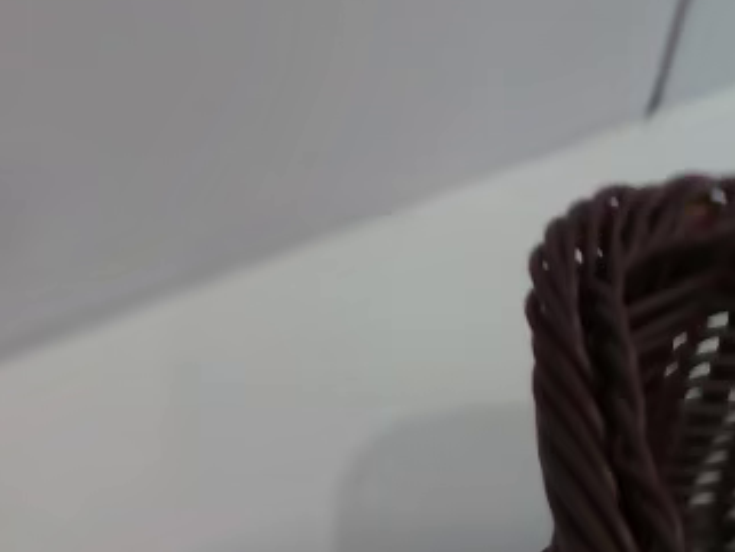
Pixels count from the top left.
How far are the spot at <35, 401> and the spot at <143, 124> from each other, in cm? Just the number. 10.9
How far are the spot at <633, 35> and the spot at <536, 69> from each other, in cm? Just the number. 3.9
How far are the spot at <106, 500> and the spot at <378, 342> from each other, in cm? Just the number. 10.7
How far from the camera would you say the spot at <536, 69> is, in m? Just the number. 0.473
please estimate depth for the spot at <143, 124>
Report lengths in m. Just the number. 0.399
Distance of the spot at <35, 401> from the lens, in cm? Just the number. 45.3
